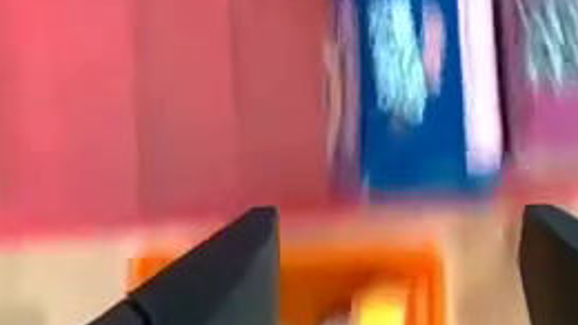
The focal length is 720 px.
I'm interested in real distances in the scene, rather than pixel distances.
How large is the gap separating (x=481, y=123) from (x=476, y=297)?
0.478ft

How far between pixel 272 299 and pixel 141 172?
0.749 ft

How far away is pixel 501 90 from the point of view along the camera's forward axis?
0.196 m

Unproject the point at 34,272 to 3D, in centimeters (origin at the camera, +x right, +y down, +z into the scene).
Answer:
(-10.7, 4.6, 31.8)

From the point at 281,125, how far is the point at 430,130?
0.136 meters

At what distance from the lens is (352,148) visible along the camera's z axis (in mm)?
196

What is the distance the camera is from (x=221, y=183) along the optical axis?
0.317m

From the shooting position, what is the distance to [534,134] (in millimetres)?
191

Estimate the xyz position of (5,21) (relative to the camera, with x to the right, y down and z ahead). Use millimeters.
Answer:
(-123, -62, 322)

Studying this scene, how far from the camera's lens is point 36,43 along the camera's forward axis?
0.321m

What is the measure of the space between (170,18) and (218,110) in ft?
0.150

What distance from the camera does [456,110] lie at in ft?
0.613

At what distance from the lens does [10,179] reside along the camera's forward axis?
319mm

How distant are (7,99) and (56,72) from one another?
0.078 feet

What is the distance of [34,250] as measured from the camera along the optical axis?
0.319 metres

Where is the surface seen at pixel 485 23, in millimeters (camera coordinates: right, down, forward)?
(53, -37, 189)

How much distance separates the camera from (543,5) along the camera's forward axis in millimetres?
188

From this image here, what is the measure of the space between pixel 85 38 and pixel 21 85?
0.034m
